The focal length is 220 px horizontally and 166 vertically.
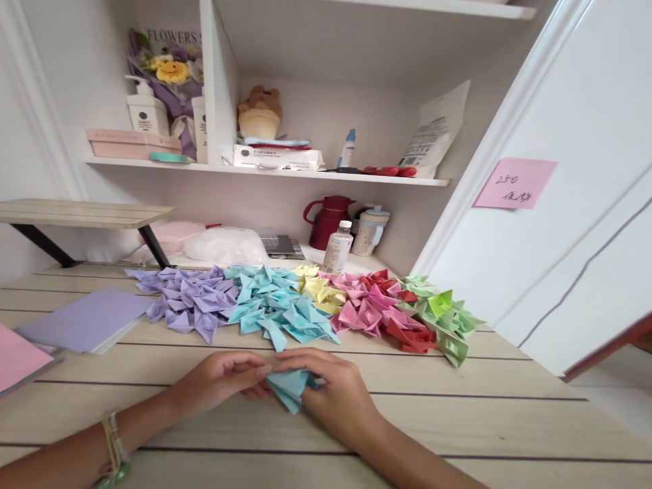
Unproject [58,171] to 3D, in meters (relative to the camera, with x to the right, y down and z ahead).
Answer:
(-0.557, -0.206, 0.336)

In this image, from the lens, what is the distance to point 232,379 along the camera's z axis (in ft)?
0.726

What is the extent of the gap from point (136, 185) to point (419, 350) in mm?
1078

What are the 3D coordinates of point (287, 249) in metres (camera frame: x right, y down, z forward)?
(-0.143, 0.025, 0.791)

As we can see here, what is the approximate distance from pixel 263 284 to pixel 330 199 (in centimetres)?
51.0

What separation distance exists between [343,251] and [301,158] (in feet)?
1.275

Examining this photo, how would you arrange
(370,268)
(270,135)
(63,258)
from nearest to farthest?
1. (63,258)
2. (270,135)
3. (370,268)

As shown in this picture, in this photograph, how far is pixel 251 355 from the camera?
264 mm

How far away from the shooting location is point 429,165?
0.577 metres

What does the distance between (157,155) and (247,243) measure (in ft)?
1.215

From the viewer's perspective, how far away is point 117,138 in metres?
0.371

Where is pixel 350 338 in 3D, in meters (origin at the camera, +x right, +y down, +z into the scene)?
(0.040, 0.220, 0.405)

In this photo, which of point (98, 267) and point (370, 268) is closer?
point (98, 267)

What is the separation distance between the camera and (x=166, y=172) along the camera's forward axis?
28.05 inches

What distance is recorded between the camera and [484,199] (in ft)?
1.967

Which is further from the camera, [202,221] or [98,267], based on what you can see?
[202,221]

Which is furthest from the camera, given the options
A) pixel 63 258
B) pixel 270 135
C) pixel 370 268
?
pixel 370 268

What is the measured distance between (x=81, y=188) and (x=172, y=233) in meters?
0.297

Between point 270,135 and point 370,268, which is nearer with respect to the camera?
point 270,135

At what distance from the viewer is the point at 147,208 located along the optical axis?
405 millimetres

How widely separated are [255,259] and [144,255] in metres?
0.297

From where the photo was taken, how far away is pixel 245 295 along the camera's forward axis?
1.334 ft

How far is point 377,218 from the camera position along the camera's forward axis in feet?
2.525
